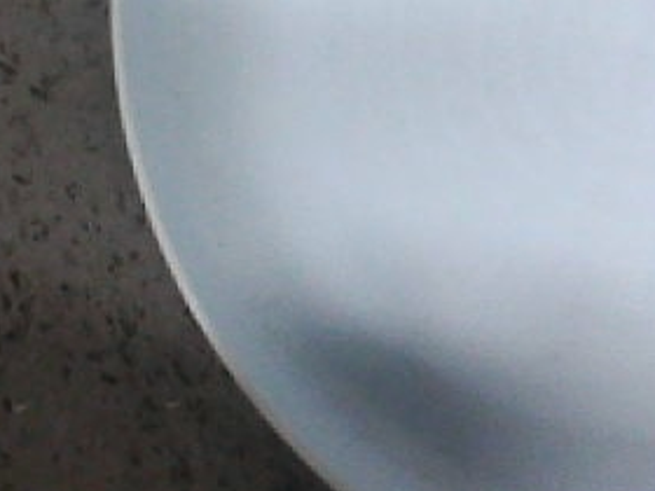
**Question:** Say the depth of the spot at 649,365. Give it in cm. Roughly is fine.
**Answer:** 20 centimeters

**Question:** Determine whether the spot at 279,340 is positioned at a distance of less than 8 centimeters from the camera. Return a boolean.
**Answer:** false

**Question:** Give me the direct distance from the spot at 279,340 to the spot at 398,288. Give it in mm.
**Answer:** 26 millimeters

